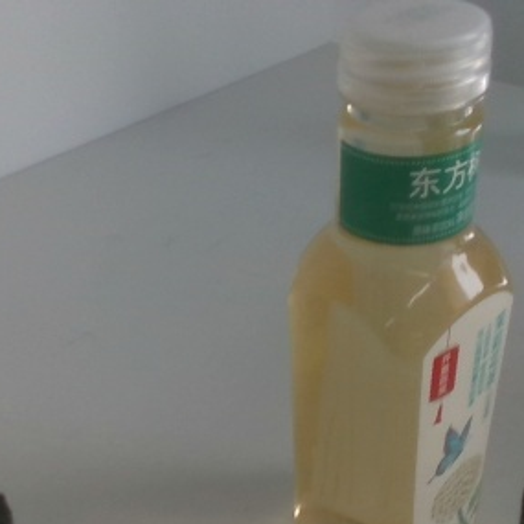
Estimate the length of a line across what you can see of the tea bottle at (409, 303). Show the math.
Physical size: about 6.7 cm
Edge pixels: (289, 303), (512, 303)
Apparent size = 512 - 289 = 223 px
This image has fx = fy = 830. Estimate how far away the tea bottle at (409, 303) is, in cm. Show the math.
Depth = focal length * physical size / apparent size = 830 * 6.7 / 223 = 24.9 cm
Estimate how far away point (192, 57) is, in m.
0.700
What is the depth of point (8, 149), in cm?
62.0
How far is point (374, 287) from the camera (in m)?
0.233
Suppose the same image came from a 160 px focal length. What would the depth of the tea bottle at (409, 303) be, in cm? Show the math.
Depth = focal length * physical size / apparent size = 160 * 6.7 / 223 = 4.8 cm
